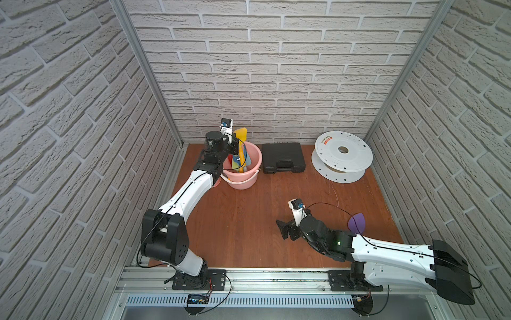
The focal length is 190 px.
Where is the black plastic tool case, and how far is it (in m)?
(289, 157), 1.099 m
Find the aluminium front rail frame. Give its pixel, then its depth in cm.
(244, 293), 73.0 cm
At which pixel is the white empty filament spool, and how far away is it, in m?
(343, 157), 1.038 m
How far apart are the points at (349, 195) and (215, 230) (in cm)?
68.9
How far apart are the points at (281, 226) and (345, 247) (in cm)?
21.6
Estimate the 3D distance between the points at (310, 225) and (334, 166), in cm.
49.6
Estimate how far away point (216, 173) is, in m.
0.62
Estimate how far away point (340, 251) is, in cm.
56.2
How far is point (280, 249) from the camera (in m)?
0.83
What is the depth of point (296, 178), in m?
1.07
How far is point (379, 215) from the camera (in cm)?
93.5
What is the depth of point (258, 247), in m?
0.84
